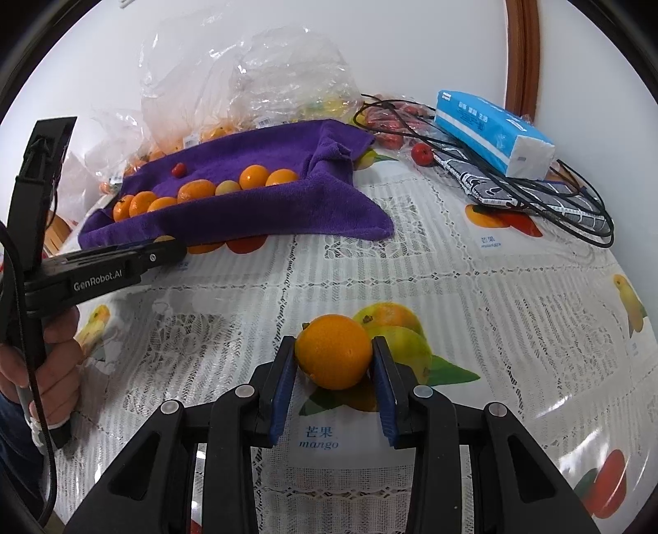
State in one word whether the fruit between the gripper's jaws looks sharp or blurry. Sharp
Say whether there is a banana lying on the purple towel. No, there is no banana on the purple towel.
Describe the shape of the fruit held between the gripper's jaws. Round, like a ball
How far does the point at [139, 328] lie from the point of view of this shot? Looks like 146 mm.
